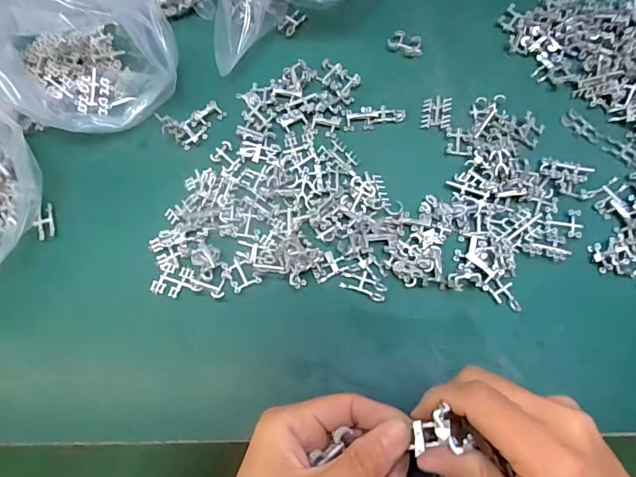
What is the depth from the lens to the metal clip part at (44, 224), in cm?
37.2
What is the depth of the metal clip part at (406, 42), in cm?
42.8
